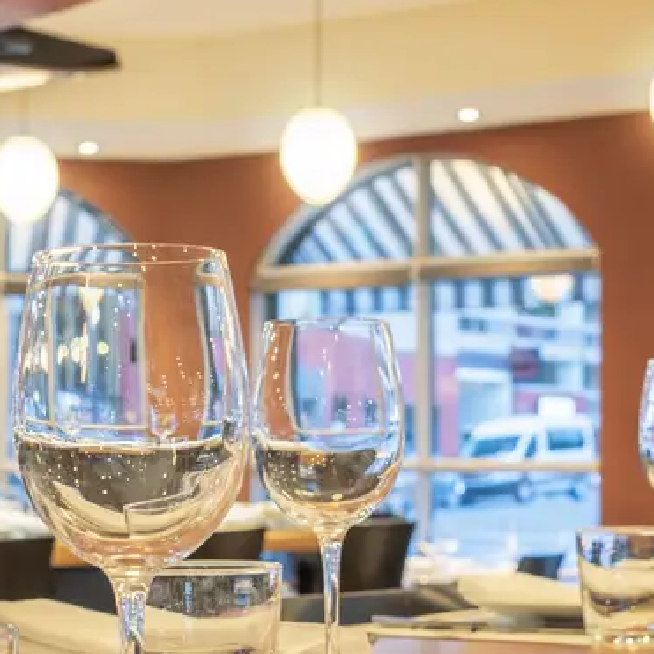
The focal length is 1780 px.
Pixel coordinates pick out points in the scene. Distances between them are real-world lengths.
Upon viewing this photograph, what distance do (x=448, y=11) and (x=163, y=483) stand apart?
311 inches

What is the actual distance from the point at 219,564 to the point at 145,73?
8.37 metres

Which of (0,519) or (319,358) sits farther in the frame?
(0,519)

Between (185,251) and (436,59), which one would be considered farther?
(436,59)

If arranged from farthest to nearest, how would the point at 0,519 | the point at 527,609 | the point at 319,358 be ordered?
the point at 0,519, the point at 527,609, the point at 319,358

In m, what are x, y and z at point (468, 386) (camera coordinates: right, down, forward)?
(0.77, 0.33, 9.80)

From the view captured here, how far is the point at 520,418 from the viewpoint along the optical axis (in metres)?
9.60

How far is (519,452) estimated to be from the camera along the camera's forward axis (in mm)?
9567

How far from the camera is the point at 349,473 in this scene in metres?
1.13

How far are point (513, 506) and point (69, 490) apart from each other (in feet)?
29.4

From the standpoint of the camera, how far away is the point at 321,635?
4.31 ft

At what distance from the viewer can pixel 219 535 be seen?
3362 millimetres

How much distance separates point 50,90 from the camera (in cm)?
937

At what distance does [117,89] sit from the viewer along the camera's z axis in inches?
367

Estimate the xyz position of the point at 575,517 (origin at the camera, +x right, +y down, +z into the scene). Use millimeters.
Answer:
(1306, 1001, 9391)

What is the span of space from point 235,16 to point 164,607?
25.6 feet

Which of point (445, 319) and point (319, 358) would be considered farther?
point (445, 319)

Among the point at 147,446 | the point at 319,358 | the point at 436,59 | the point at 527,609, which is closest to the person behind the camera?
the point at 147,446

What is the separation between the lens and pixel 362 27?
28.6 feet

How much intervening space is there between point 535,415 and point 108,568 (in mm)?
8873

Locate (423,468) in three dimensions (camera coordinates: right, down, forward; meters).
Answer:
(0.53, 0.78, 9.82)

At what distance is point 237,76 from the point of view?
358 inches

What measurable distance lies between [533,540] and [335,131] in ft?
11.9
